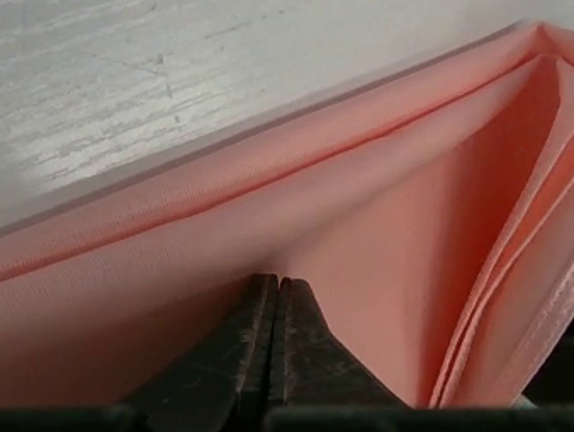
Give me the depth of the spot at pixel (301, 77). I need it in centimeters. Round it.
14cm
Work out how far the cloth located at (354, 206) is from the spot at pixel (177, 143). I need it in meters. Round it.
0.05m
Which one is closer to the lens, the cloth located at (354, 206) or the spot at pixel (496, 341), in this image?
the cloth located at (354, 206)
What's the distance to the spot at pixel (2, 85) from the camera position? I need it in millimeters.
105mm
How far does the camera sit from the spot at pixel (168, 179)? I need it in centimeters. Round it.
13cm
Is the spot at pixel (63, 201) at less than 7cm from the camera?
no
